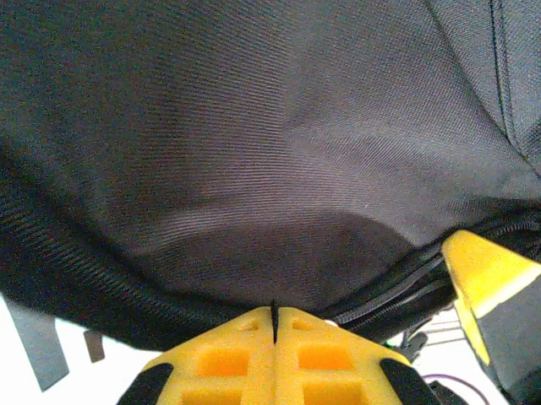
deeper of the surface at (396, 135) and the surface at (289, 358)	the surface at (396, 135)
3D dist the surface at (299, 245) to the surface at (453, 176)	0.08 m
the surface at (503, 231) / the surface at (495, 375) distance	0.07 m
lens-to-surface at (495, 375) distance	0.15 m
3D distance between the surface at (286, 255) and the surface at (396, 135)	0.07 m
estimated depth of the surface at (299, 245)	0.14 m
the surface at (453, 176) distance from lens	0.15 m
